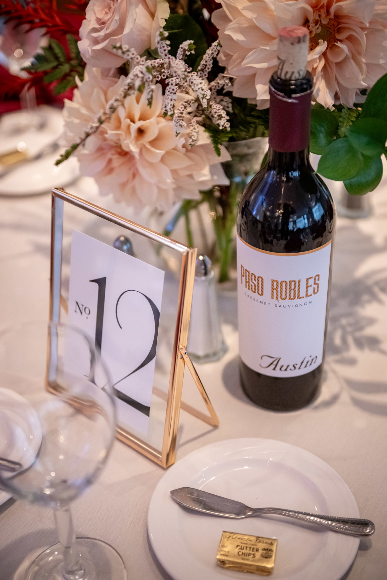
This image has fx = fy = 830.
the white paper card at 118,319 width (real)	7.3 cm
true width of the wine bottle at 286,247	6.9 cm
true-size winner the butter knife at 247,511 vs the wine bottle at 286,247	the wine bottle
